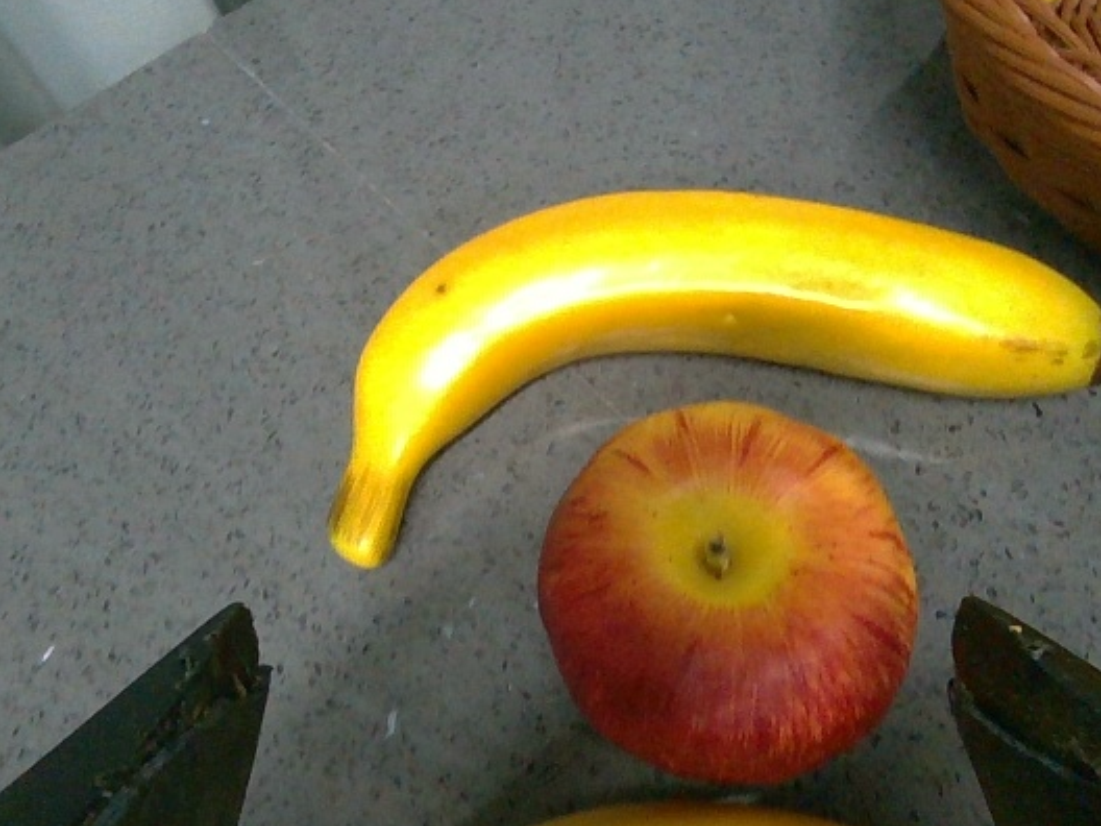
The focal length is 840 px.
I'm about to grab the loose apple at pixel 726,593. How wide is it in cm? Use a full sentence. -> A gripper closing on the loose apple at pixel 726,593 needs an opening of about 6.1 centimeters.
